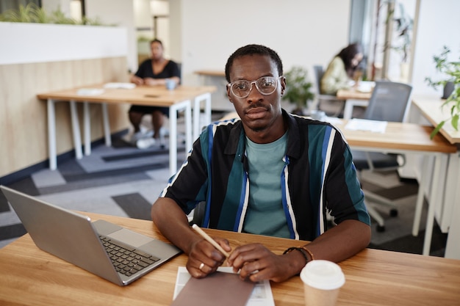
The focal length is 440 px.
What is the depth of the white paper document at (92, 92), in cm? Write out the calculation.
Edges: (76, 92), (103, 92)
Real span: about 25.8 cm
Span in pixels = 103 - 76 = 27 px
Depth = focal length * real span / span in pixels = 440 * 25.8 / 27 = 420.4 cm
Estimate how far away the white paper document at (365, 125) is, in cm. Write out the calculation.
Edges: (346, 124), (386, 127)
Real span: about 27.1 cm
Span in pixels = sqrt((386 - 346)^2 + (127 - 124)^2) = 40 px
Depth = focal length * real span / span in pixels = 440 * 27.1 / 40 = 298.1 cm
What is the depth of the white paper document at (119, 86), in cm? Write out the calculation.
Edges: (103, 85), (135, 86)
Real span: about 34.0 cm
Span in pixels = sqrt((135 - 103)^2 + (86 - 85)^2) = 32 px
Depth = focal length * real span / span in pixels = 440 * 34.0 / 32 = 467.5 cm
